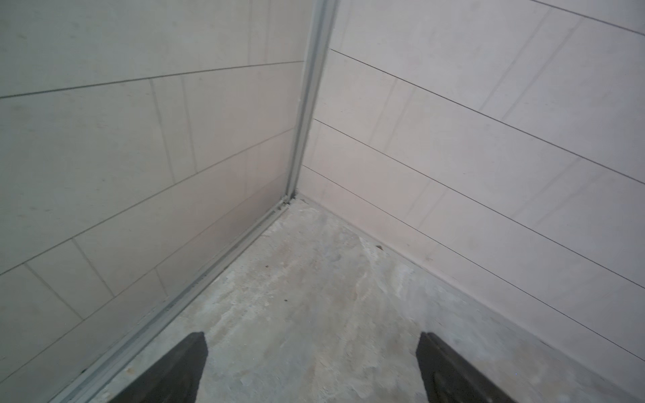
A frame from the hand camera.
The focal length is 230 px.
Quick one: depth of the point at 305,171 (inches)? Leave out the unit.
24.3

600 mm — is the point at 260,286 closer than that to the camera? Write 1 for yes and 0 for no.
1

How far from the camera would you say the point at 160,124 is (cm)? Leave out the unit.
24.8

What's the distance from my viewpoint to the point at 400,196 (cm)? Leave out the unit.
52.2

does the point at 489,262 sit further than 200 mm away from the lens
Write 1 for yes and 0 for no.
1

